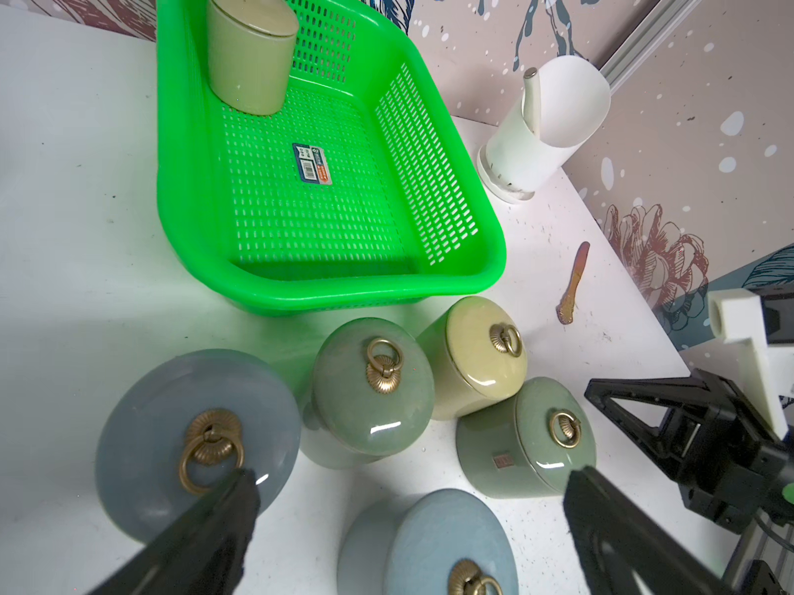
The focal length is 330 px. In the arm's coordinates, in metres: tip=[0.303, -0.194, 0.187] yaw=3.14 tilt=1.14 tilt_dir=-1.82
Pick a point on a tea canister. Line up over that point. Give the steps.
Tea canister: at (206, 418)
Going straight down, the gripper lands at: (290, 515)
Offset right in the picture ≈ -0.060 m
Offset up in the picture ≈ 0.028 m
Picture right, in the arm's axes = (cos(yaw), sin(yaw)) = (cos(3.14), sin(3.14)) = (-1.000, 0.002)
Picture up, in the arm's axes = (-sin(yaw), cos(yaw)) = (-0.002, -1.000)
Move = offset right * picture right + offset up * picture up = -0.060 * (-1.000, 0.002) + 0.028 * (-0.002, -1.000) = (0.060, -0.028) m
Goal = tip + move = (0.303, -0.194) + (0.060, -0.028) = (0.363, -0.222) m
Distance to move = sqrt(0.060^2 + (-0.028)^2) = 0.066 m
Already lined up (within 0.02 m)? 0.066 >= 0.02, so no
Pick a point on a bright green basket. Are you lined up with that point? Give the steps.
Bright green basket: at (391, 236)
Going straight down, the gripper lands at: (290, 515)
Offset right in the picture ≈ 0.059 m
Offset up in the picture ≈ 0.252 m
Picture right, in the arm's axes = (cos(yaw), sin(yaw)) = (cos(3.14), sin(3.14)) = (-1.000, 0.002)
Picture up, in the arm's axes = (-sin(yaw), cos(yaw)) = (-0.002, -1.000)
Move = offset right * picture right + offset up * picture up = 0.059 * (-1.000, 0.002) + 0.252 * (-0.002, -1.000) = (-0.060, -0.252) m
Goal = tip + move = (0.303, -0.194) + (-0.060, -0.252) = (0.243, -0.446) m
Distance to move = sqrt((-0.060)^2 + (-0.252)^2) = 0.259 m
Lined up (within 0.02 m)? 0.259 >= 0.02, so no
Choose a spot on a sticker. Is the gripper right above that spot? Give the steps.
Sticker: at (308, 155)
Going straight down, the gripper lands at: (290, 515)
Offset right in the picture ≈ -0.048 m (measured in the arm's xy plane; from this camera angle, the point appears right of the landing spot)
Offset up in the picture ≈ 0.321 m
Picture right, in the arm's axes = (cos(yaw), sin(yaw)) = (cos(3.14), sin(3.14)) = (-1.000, 0.002)
Picture up, in the arm's axes = (-sin(yaw), cos(yaw)) = (-0.002, -1.000)
Move = offset right * picture right + offset up * picture up = -0.048 * (-1.000, 0.002) + 0.321 * (-0.002, -1.000) = (0.047, -0.321) m
Goal = tip + move = (0.303, -0.194) + (0.047, -0.321) = (0.350, -0.515) m
Distance to move = sqrt(0.047^2 + (-0.321)^2) = 0.324 m
Lined up (within 0.02 m)? 0.324 >= 0.02, so no
